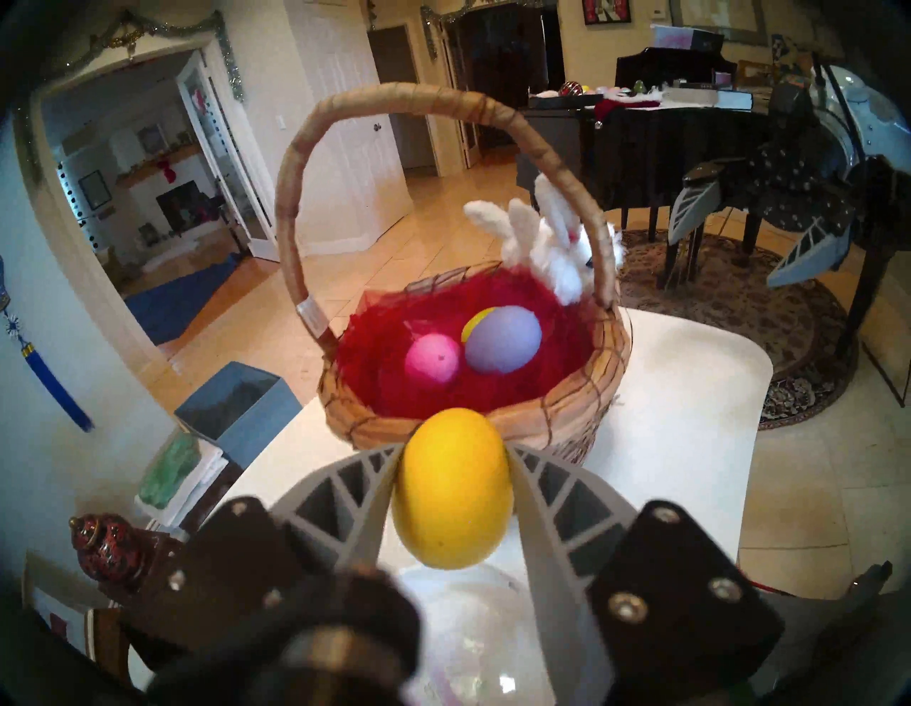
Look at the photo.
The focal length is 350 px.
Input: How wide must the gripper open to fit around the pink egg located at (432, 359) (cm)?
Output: ~3.7 cm
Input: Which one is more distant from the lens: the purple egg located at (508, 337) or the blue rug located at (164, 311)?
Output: the blue rug
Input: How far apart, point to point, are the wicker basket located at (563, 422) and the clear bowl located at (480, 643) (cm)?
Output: ~15.3 cm
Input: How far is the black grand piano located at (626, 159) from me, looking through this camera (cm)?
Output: ~92.0 cm
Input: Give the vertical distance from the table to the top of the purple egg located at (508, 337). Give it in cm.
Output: ~15.7 cm
